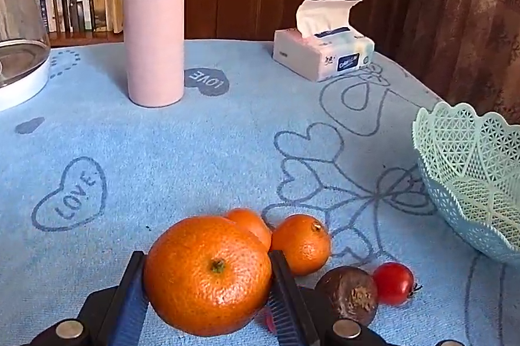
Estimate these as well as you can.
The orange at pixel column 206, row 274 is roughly 3.7 centimetres across.
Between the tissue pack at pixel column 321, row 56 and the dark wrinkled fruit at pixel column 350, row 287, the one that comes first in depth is the dark wrinkled fruit.
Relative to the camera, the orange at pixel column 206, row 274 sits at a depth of 9.7 centimetres.
